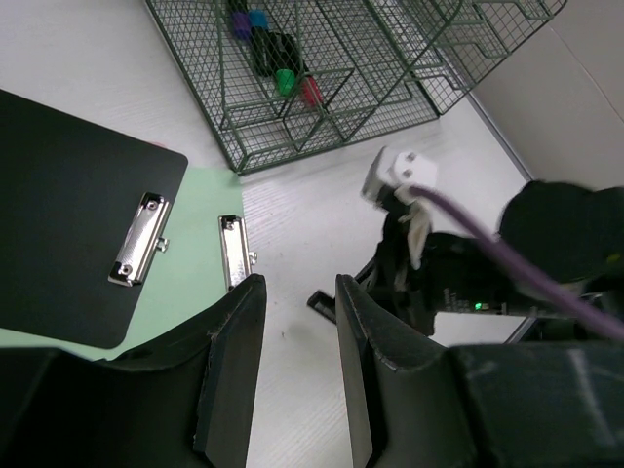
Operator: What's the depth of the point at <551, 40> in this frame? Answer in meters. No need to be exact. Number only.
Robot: 0.64
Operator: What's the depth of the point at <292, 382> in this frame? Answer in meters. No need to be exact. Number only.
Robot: 0.39
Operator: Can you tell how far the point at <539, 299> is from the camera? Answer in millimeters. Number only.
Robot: 245
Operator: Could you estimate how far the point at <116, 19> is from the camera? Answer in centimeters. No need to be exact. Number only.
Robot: 46
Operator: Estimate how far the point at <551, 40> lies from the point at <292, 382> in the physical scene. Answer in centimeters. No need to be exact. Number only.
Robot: 69
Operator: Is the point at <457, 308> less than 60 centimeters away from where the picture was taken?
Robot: Yes.
